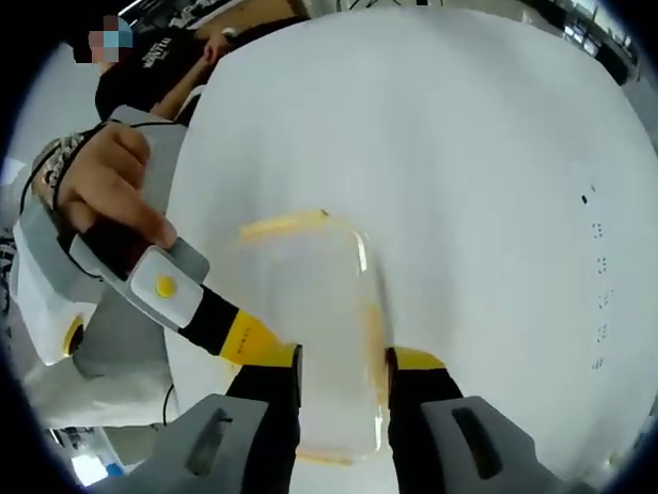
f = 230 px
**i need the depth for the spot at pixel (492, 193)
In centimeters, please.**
The camera is 17.1 cm from the spot at pixel (492, 193).

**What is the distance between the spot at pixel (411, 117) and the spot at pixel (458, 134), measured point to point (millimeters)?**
Roughly 55 mm.

